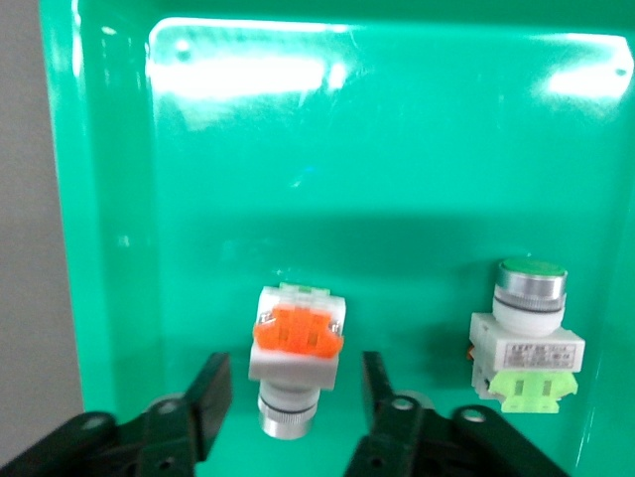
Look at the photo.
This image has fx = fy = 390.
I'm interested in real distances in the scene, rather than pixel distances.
Measure the point at 196,268 to the point at 450,397, straight line.
about 5.6 in
Distance of the point at 173,72 from the lens?
about 6.3 in
Tell me if the point at 501,258 is nearer to the camera than 4.4 in. Write 1 for yes and 0 for no.
0
